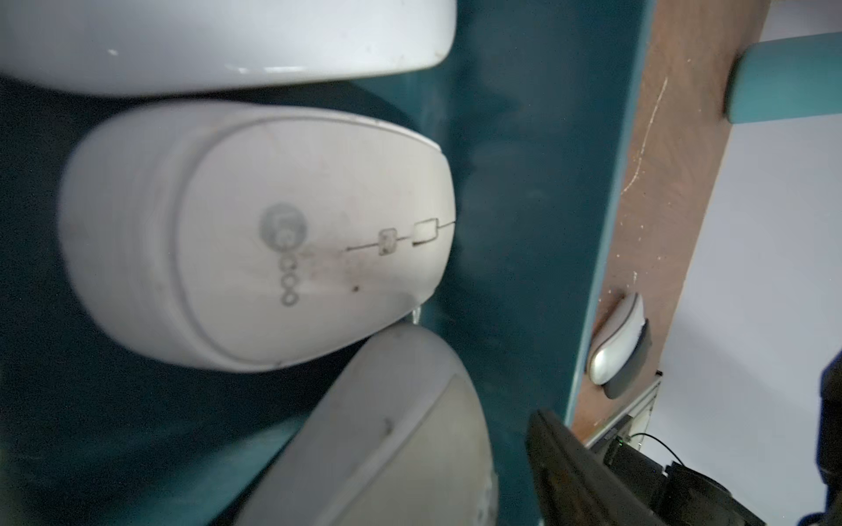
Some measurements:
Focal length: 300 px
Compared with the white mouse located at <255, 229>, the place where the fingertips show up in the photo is lower.
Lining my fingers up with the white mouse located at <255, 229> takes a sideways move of 30 mm left.
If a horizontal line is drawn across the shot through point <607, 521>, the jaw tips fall above it.
